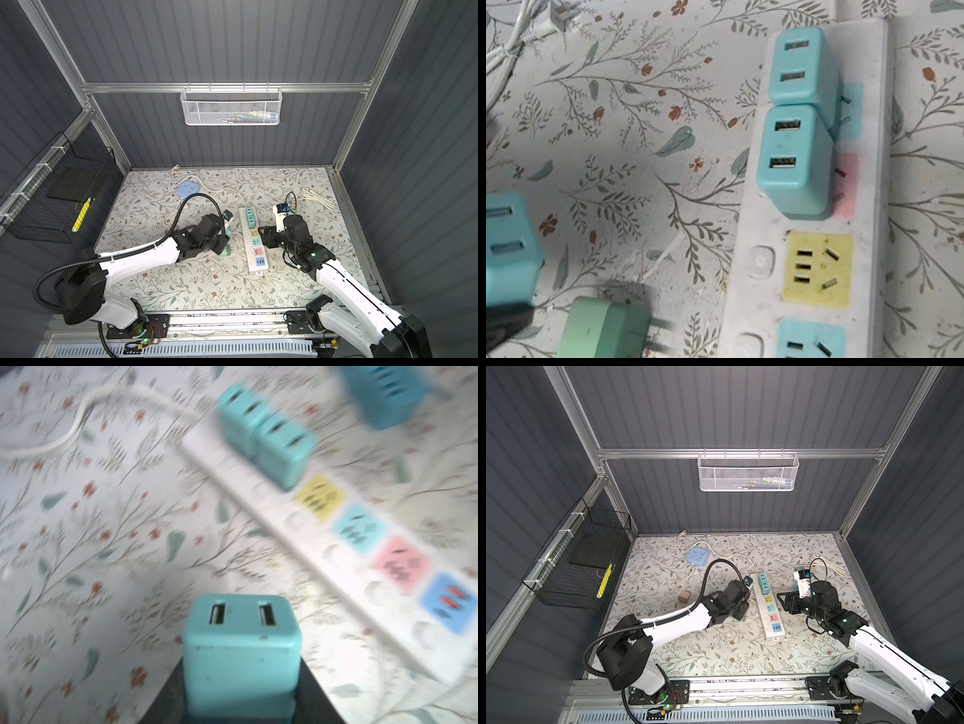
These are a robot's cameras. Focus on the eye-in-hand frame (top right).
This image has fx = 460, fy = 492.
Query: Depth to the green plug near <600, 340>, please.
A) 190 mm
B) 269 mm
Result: B)
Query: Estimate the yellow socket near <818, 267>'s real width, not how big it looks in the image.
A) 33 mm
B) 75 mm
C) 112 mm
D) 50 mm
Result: A)
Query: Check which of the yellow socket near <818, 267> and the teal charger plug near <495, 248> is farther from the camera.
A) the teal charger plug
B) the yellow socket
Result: B)
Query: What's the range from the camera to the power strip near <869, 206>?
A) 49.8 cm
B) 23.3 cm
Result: B)
